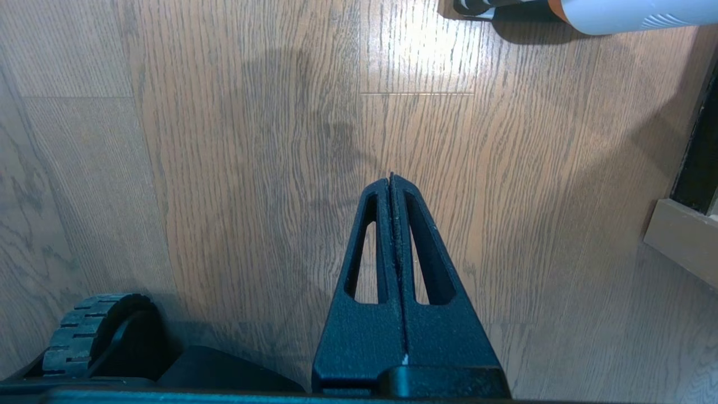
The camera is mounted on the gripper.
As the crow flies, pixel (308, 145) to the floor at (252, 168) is 7 centimetres.
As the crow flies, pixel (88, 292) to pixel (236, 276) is 21 centimetres.
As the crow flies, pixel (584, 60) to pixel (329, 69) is 28 centimetres.
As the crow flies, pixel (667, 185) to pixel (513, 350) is 30 centimetres.
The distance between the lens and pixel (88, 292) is 49 centimetres.
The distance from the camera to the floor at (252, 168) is 43 centimetres.
